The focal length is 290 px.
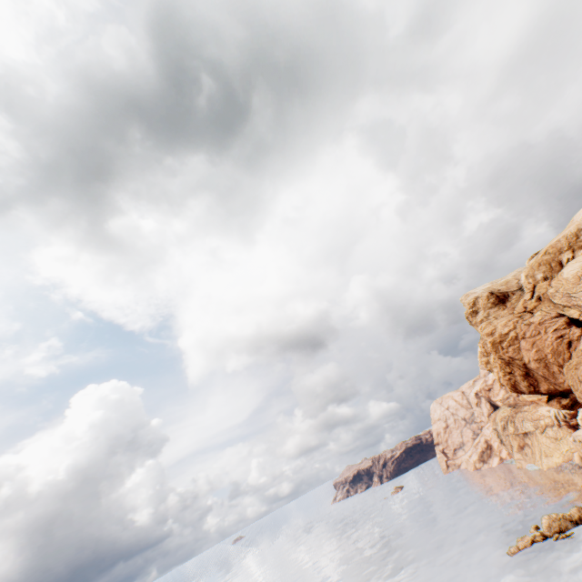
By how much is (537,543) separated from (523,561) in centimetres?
549

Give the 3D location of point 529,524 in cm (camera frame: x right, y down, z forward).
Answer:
(4919, 4807, 5997)

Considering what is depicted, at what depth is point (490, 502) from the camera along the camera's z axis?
79312 mm

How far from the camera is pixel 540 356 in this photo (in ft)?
148

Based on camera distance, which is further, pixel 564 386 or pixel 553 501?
pixel 553 501

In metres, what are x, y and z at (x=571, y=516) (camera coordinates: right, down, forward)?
(50.82, 40.77, 52.72)

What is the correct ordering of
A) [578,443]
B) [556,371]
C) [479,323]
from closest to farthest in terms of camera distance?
[556,371] → [479,323] → [578,443]

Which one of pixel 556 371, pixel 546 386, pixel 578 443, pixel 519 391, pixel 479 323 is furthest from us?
pixel 578 443

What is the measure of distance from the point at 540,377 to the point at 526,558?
3265cm

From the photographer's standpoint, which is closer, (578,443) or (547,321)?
(547,321)

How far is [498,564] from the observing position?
53.1 metres

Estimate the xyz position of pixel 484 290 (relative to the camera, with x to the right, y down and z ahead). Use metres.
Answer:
(43.99, -0.10, 66.25)

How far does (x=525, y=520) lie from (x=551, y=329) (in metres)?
47.8

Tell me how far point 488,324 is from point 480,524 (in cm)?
5225

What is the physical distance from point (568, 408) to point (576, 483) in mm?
36444

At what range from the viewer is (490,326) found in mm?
56625

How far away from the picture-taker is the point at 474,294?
66875 millimetres

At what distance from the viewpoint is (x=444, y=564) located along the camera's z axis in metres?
62.3

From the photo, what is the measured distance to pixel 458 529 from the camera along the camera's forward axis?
7381 centimetres

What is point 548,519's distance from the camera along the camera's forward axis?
5381cm

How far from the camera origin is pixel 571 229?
160ft

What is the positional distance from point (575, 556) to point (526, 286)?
43.3m

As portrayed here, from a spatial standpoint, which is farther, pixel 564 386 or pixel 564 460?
pixel 564 460
